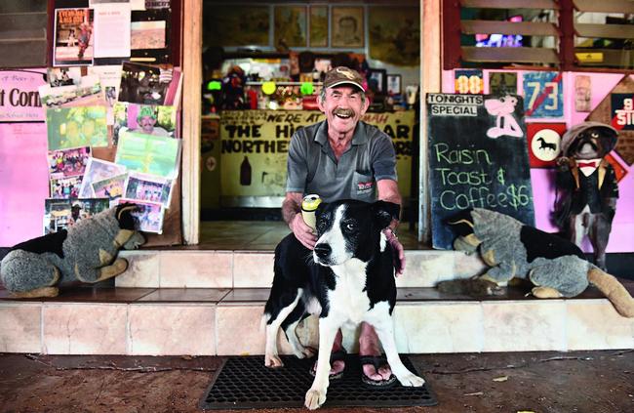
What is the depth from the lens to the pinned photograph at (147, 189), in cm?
316.8
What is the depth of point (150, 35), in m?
3.250
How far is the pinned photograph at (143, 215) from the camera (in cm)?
314.8
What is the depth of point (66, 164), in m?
3.211
